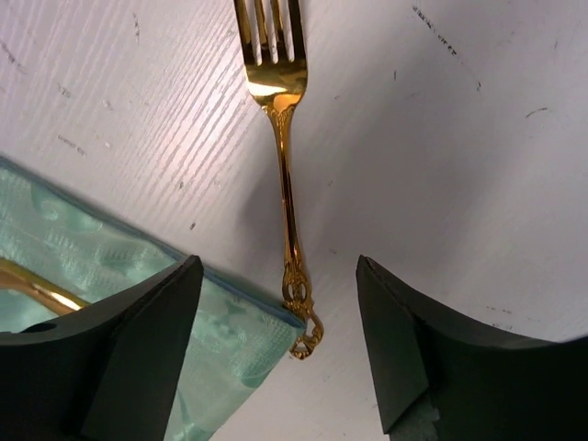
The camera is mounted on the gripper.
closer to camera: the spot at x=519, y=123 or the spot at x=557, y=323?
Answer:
the spot at x=519, y=123
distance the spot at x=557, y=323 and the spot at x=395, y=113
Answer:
roughly 0.151 metres
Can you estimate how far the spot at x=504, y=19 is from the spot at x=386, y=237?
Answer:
roughly 0.105 metres
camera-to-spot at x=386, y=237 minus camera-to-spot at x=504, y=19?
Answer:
roughly 0.038 metres
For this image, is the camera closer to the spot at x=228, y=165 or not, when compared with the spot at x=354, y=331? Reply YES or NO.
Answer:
YES
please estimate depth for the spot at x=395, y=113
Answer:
roughly 0.160 metres
